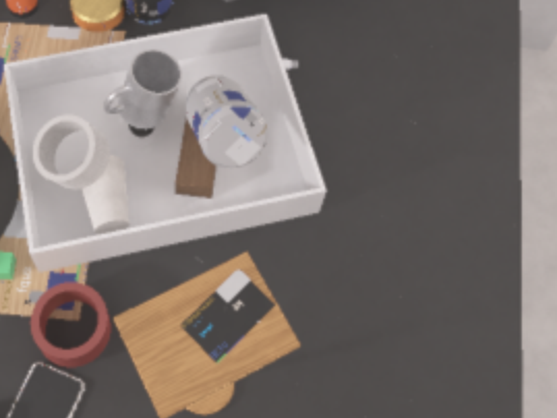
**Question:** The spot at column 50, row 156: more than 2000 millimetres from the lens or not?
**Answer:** No

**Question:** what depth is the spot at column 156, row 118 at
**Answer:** Along the camera's viewing axis, the spot at column 156, row 118 is 1157 millimetres out.

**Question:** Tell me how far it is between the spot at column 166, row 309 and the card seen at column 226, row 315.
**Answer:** A string stretched from the spot at column 166, row 309 to the card seen at column 226, row 315 would measure 62 millimetres.

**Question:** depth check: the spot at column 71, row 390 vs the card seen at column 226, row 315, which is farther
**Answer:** In this photo, of the spot at column 71, row 390 and the card seen at column 226, row 315, the more distant one is the spot at column 71, row 390.

